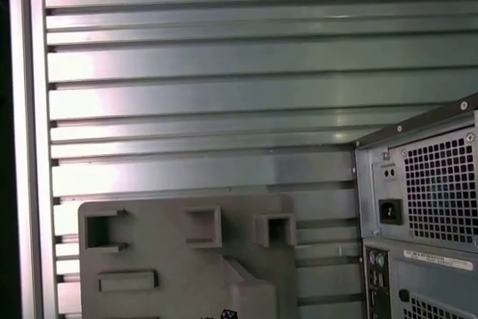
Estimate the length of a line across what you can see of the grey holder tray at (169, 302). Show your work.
Actual size ≈ 21.8 cm
Opposite edges: (81, 289), (296, 278)
Size in pixels = √((296 - 81)² + (289 - 278)²) = 215 px
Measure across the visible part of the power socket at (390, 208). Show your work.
Actual size ≈ 2.3 cm
Opposite edges: (390, 199), (390, 224)
Size in pixels = 224 - 199 = 25 px
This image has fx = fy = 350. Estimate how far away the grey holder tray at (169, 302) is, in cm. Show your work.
Depth = focal length · actual size / size in pixels = 350 · 21.8 / 215 = 35.5 cm
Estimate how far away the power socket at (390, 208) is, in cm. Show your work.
Depth = focal length · actual size / size in pixels = 350 · 2.3 / 25 = 32.2 cm
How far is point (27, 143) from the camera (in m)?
0.362
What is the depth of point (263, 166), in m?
0.368
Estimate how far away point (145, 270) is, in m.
0.353
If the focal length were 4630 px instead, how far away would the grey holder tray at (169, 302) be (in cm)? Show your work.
Depth = focal length · actual size / size in pixels = 4630 · 21.8 / 215 = 469.5 cm
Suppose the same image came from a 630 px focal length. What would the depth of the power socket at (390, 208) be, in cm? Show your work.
Depth = focal length · actual size / size in pixels = 630 · 2.3 / 25 = 58.0 cm
